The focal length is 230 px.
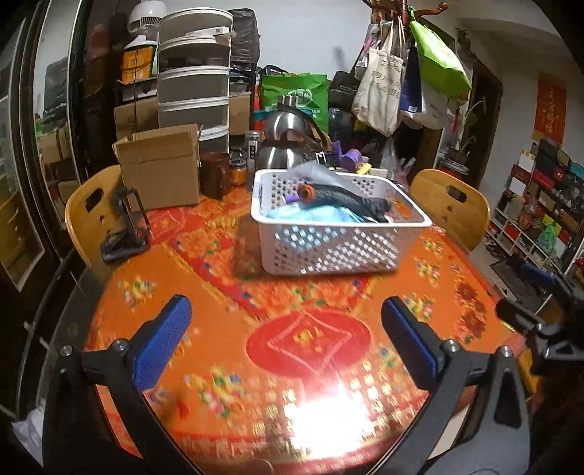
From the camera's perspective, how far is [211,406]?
0.642ft

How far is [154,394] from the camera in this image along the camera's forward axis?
0.621 feet

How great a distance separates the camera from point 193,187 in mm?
539

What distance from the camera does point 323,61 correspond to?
122.6 cm

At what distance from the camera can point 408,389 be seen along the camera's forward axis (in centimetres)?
21.5

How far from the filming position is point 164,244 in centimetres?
42.7

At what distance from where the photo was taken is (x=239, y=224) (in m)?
0.508

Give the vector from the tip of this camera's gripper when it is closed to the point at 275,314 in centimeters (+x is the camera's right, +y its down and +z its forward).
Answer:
(-1.6, 9.0, 19.2)

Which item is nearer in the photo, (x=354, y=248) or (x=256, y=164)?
(x=354, y=248)

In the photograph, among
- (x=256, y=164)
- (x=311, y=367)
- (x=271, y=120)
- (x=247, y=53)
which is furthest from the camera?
(x=247, y=53)

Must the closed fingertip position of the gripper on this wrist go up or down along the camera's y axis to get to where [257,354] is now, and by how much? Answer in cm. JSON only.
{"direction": "down", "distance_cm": 13.0}

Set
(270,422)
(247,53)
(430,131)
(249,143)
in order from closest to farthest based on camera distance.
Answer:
(270,422)
(249,143)
(247,53)
(430,131)

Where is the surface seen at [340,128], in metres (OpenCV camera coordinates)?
(0.330, -0.616, 1.230)

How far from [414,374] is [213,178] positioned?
1.975 ft

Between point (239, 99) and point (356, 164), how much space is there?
25.23 inches

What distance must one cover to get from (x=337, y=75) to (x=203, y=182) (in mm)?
1300

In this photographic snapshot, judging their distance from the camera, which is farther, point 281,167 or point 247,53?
point 247,53

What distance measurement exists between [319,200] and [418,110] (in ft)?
2.485

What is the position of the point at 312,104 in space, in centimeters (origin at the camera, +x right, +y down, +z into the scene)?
(14.4, -69.2, 109.0)

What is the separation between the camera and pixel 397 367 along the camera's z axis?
24.6 cm

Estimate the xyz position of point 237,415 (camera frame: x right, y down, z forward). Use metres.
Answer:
(-0.056, 0.215, 0.190)

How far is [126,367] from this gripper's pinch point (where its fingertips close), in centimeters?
9.7

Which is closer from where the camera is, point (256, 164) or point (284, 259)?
point (284, 259)

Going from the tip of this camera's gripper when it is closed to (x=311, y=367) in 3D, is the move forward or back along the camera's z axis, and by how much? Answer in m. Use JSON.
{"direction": "forward", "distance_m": 0.123}

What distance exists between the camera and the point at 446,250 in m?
0.474

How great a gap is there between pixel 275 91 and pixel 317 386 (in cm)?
128.9

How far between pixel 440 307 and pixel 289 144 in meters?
0.516
